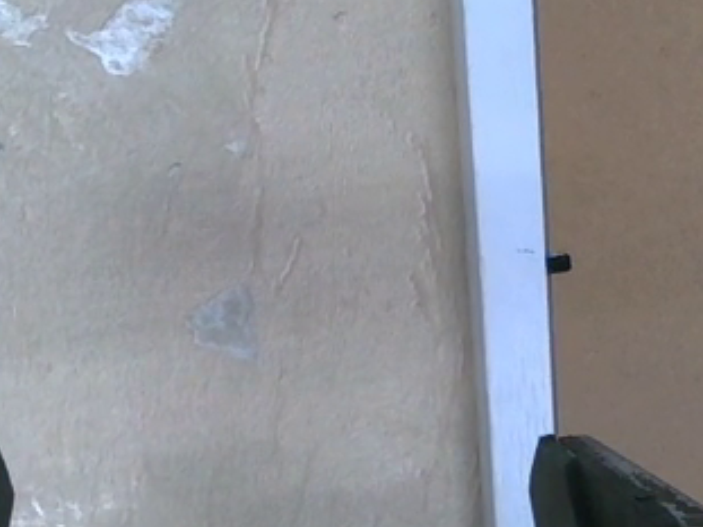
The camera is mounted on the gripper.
Q: For this image, determine the depth of point (x=236, y=252). [centimetres]
A: Roughly 22.7 cm.
Q: For this image, determine the depth of point (x=181, y=14). [centimetres]
A: Roughly 21.8 cm.
Q: For this image, determine the depth of point (x=247, y=157). [centimetres]
A: Roughly 22.4 cm.
Q: For this image, determine the depth of point (x=148, y=507). [centimetres]
A: Roughly 23.5 cm.
Q: For this image, determine the depth of point (x=120, y=68). [centimetres]
A: Roughly 21.8 cm.
Q: For this image, determine the depth of point (x=471, y=480). [centimetres]
A: Roughly 24.0 cm.
